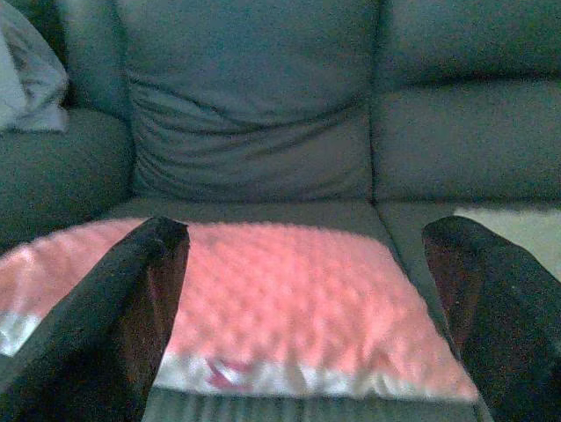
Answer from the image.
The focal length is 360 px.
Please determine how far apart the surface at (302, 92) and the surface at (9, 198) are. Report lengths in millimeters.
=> 526 millimeters.
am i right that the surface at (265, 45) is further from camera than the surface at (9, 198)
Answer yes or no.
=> Yes.
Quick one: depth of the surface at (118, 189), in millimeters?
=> 736 millimeters.
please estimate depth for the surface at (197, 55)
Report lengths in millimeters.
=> 683 millimeters.
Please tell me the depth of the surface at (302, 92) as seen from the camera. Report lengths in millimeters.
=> 706 millimeters.
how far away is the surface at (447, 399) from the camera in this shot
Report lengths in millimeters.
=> 252 millimeters.
